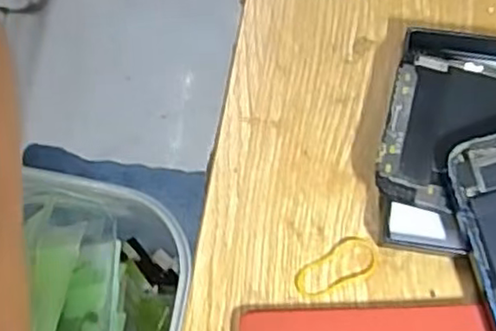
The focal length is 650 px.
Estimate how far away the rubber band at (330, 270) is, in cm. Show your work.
Edges: (293, 283), (377, 247)
Physical size ≈ 3.9 cm
Apparent size = √((377 − 293)² + (283 − 247)²) = 91 px
Depth = focal length × physical size / apparent size = 650 × 3.9 / 91 = 27.9 cm
